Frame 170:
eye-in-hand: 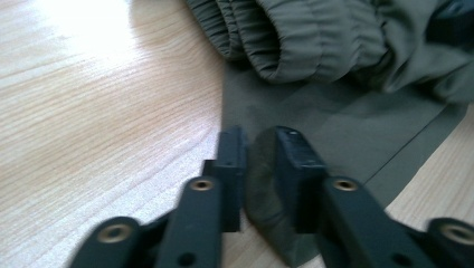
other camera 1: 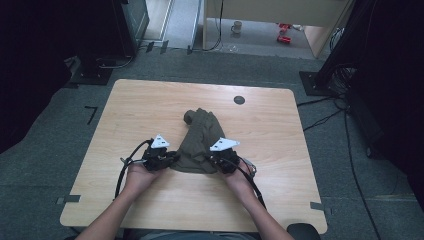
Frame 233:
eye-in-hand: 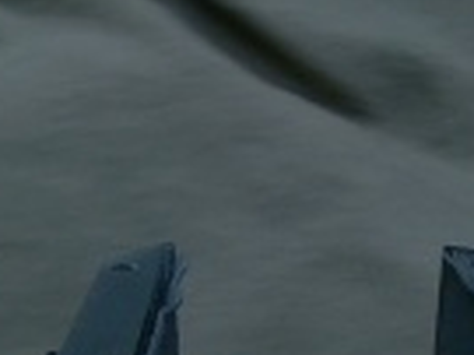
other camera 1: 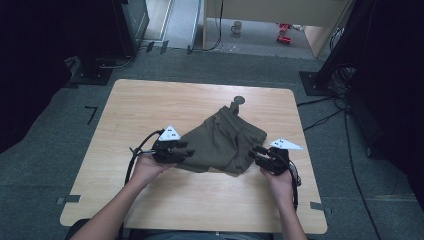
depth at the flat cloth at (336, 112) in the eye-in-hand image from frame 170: 12.2 cm.
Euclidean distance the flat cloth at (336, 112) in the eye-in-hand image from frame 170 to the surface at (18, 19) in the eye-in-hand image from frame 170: 18.3 cm.
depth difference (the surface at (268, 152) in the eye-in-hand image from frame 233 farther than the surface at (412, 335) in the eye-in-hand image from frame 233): 2.8 cm.
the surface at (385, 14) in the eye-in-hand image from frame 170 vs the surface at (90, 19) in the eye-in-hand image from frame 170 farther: The surface at (90, 19) in the eye-in-hand image from frame 170.
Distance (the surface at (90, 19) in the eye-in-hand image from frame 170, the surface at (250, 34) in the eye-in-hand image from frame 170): 10.6 cm.
